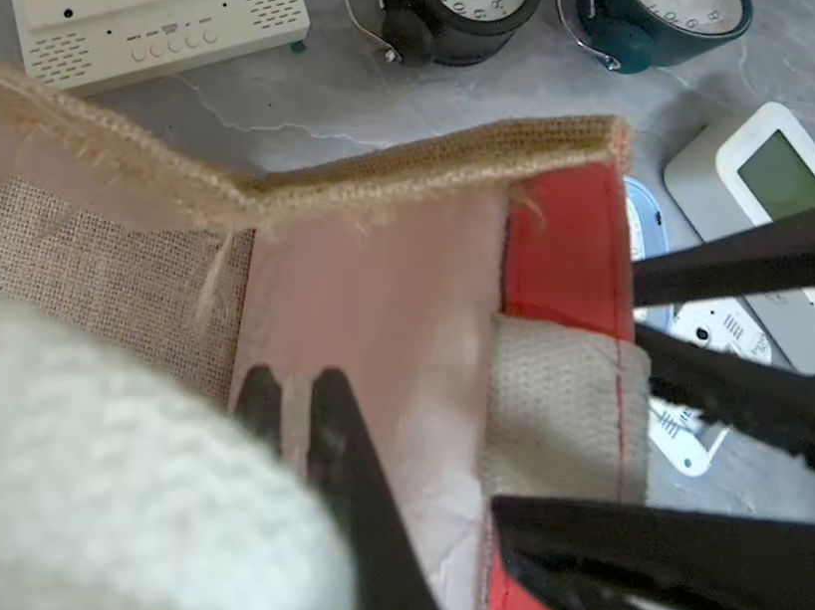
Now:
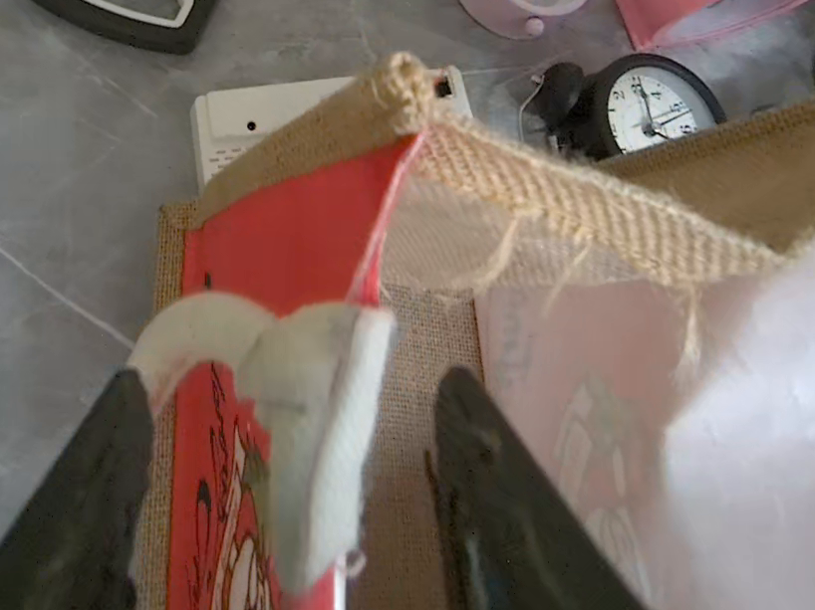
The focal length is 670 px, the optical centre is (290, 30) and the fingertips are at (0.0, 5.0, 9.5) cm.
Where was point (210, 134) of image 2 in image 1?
[28, 27]
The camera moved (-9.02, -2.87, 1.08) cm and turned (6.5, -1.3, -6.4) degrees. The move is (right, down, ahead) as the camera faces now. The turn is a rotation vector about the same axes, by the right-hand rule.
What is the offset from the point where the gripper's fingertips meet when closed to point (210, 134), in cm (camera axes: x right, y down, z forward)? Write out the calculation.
In image 1: (28, 27)
Lens distortion: small
With the camera's turn undone = (28, 27) rotated by (-6.5, 1.3, 6.4) degrees = (42, 75)
Parallax in x = 42 - 210 = -168 px
Pixels from centre = 42 - 290 = -248 px
Depth = (focal length × move right - pixels from centre × move ahead) / parallax = (670 × (-9.02) - (-248) × 1.08) / (-168) = (-6043.4 - (-267.84)) / (-168) = -5775.56 / (-168) = 34.4 cm
Right of the camera ≈ -4.1 cm
Down from the camera ≈ 5.0 cm
Offset = (right, down, depth) - fingertips = (-4.1, 5.0, 34.4) - (0.0, 5.0, 9.5) = (-4.1, 0.0, 24.9) cm
Would the fingertips close on that exact spot? no
